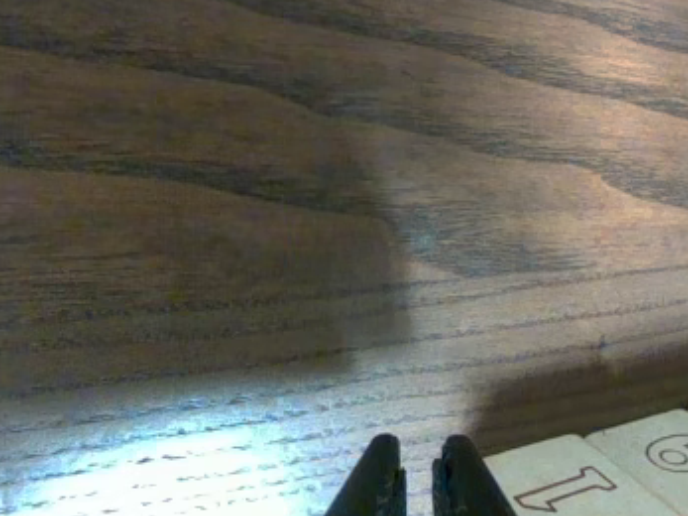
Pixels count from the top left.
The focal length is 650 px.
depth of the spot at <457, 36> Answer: Approx. 4.0 inches
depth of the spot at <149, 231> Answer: Approx. 3.7 inches
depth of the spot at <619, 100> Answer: Approx. 4.5 inches
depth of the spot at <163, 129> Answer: Approx. 3.6 inches
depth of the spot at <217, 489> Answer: Approx. 4.3 inches
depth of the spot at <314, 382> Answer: Approx. 4.3 inches
